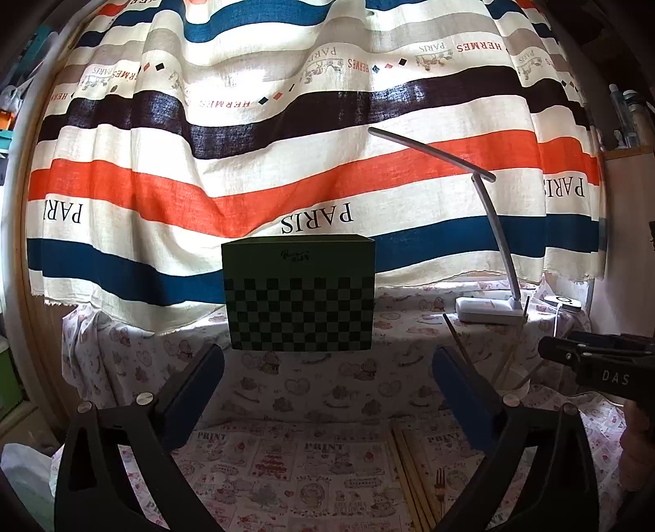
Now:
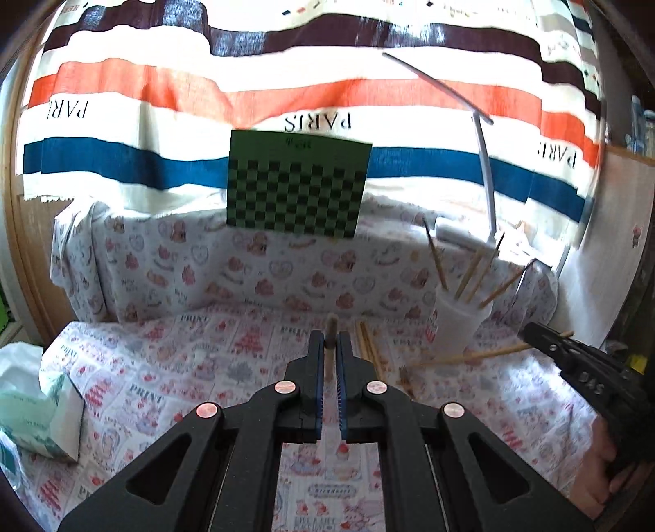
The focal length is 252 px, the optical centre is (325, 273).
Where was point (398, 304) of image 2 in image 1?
[429, 400]
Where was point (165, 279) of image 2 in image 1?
hidden
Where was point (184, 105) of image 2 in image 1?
[173, 216]
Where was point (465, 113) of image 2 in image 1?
[464, 177]
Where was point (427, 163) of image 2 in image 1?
[436, 241]
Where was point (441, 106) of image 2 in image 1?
[438, 175]
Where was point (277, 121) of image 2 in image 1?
[273, 225]
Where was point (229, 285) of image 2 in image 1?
[244, 404]
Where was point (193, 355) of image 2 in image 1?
[212, 478]
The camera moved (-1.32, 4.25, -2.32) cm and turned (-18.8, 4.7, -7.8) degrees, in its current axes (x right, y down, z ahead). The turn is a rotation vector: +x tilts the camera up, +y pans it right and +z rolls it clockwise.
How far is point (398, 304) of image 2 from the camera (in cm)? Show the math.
Same point in image 1: (429, 400)
Lens distortion: too large to triangulate
Depth by eye ≈ 41.6 cm
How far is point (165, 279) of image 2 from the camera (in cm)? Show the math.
Same point in image 1: hidden, so can't triangulate
Depth by eye ≈ 36.7 cm
